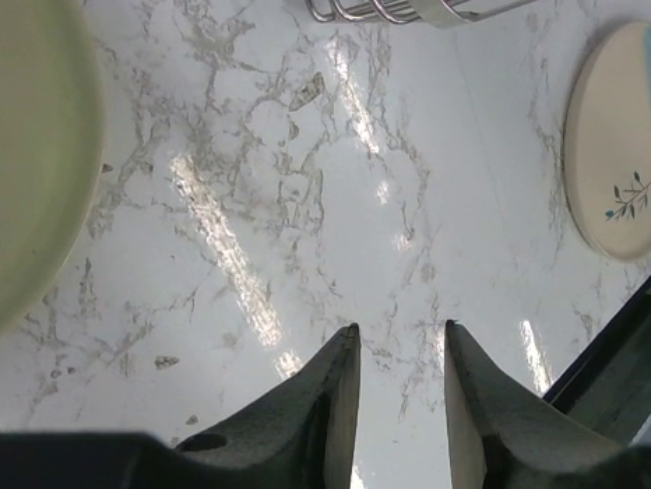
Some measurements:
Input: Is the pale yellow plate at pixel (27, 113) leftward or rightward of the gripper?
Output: left
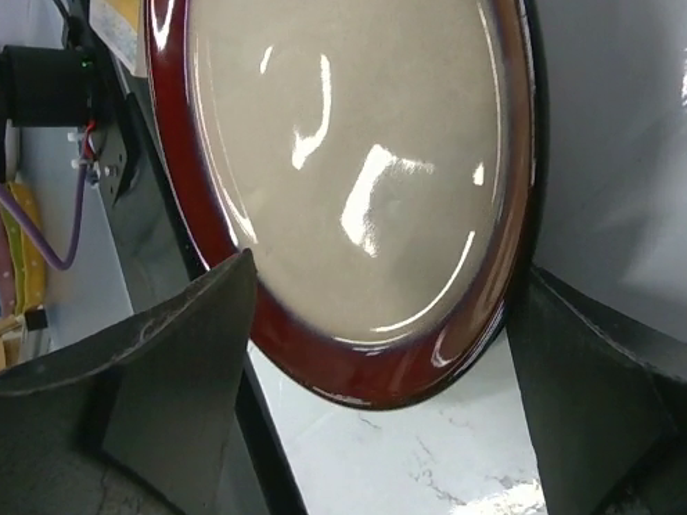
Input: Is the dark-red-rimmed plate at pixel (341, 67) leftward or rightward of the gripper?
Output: left
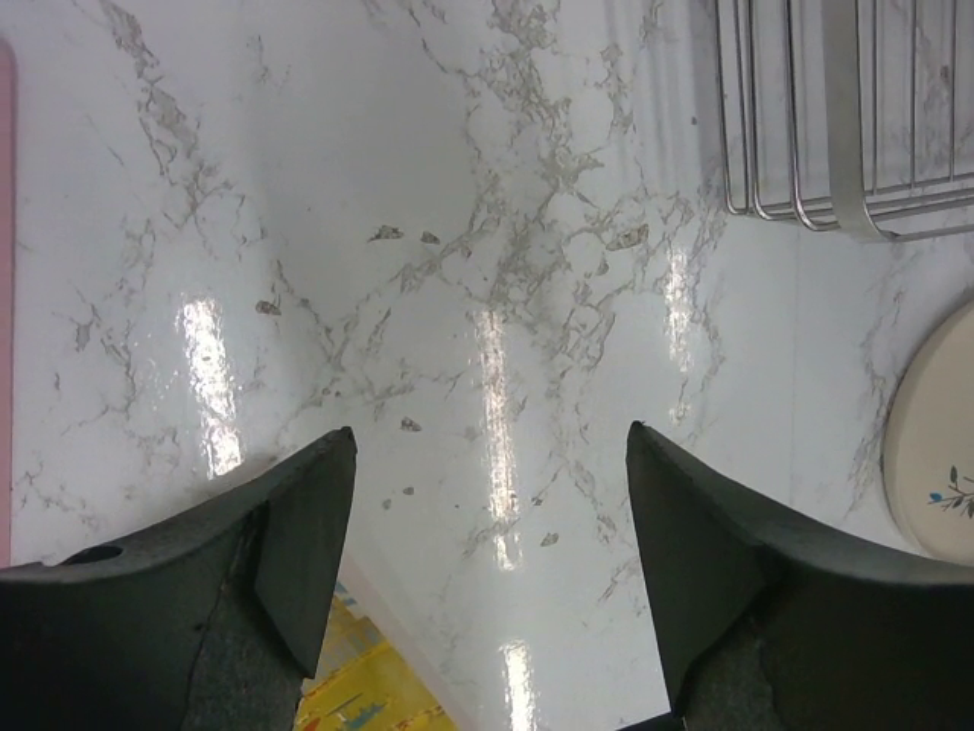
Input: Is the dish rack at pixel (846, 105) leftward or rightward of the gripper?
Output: right
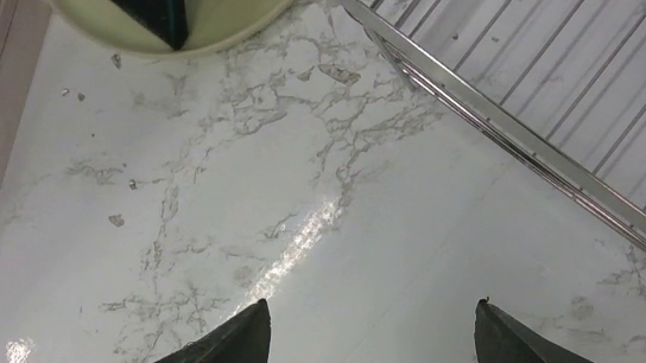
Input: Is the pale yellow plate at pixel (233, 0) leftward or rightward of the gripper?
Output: left
